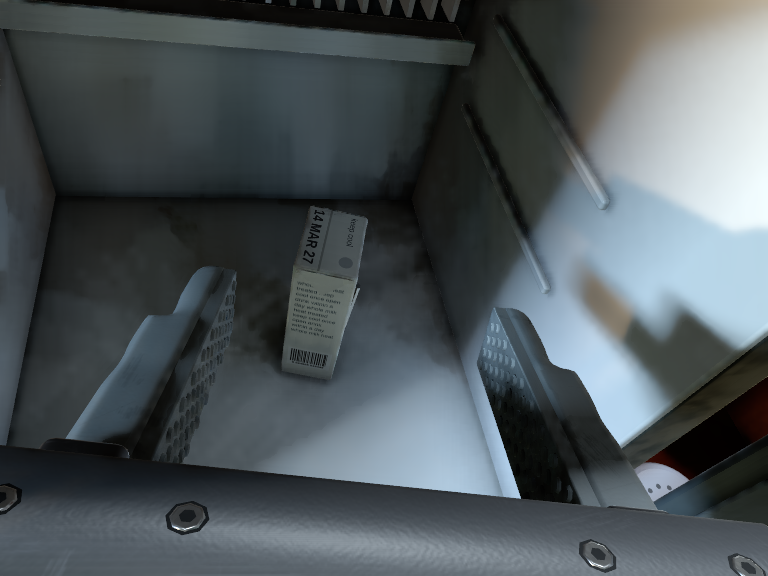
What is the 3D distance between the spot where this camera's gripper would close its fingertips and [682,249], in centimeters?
15.6

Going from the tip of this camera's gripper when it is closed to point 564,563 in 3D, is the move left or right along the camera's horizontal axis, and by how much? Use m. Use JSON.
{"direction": "right", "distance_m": 0.028}

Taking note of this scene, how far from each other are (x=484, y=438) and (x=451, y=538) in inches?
14.94

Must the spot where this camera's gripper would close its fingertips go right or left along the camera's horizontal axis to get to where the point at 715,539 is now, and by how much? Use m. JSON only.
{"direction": "right", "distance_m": 0.051}

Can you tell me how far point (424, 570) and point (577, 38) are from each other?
12.23 inches

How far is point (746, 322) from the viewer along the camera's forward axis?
0.707 ft

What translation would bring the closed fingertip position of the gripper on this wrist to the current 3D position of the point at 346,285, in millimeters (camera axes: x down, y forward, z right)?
(-10, 184, -17)

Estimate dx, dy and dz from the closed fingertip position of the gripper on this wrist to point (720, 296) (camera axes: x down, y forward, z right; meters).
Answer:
(-0.005, 0.062, 0.138)

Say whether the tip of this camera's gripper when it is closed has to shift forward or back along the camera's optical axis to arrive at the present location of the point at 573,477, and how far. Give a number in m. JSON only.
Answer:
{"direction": "back", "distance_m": 0.059}

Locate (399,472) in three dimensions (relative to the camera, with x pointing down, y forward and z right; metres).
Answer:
(0.129, 0.406, 0.011)

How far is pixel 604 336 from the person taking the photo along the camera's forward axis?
0.970 feet

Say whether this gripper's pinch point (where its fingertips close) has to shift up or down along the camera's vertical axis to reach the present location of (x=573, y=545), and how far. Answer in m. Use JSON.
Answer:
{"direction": "down", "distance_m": 0.024}

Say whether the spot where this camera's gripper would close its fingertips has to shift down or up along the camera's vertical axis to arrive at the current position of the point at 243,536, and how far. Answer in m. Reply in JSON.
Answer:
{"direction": "down", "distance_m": 0.020}

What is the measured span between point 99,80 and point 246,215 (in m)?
0.16

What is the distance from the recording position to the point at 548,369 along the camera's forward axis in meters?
0.14

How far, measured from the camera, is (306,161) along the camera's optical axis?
1.699 ft

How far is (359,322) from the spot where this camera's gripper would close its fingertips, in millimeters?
314

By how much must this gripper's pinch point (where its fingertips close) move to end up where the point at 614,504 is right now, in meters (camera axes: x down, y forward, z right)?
(0.028, -0.065, 0.046)

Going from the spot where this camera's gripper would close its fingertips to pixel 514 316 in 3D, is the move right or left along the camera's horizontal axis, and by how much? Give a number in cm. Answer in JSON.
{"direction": "right", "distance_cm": 4.2}

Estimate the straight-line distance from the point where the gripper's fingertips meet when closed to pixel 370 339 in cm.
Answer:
30.7
